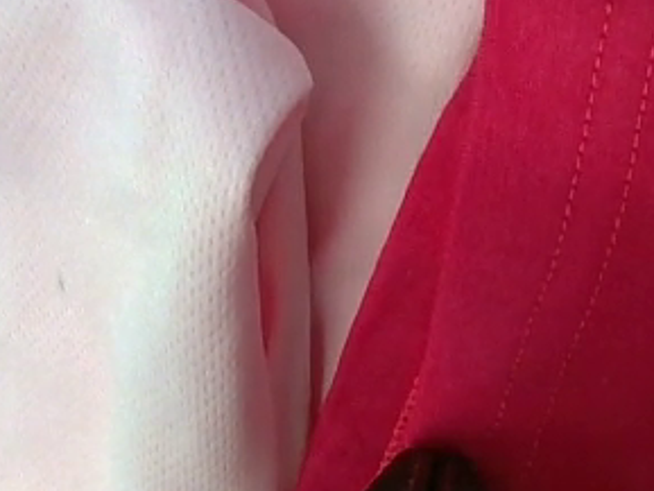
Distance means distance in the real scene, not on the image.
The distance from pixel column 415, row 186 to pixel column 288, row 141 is 2 centimeters.
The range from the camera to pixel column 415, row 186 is 13 centimeters.
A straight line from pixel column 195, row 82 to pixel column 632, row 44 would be 5 centimeters long.
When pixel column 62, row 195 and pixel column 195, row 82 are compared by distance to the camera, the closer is pixel column 195, row 82.
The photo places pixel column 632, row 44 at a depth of 11 centimeters.
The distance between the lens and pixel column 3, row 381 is 17 centimeters.
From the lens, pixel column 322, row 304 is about 14 centimeters away.
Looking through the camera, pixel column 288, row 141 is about 12 centimeters away.
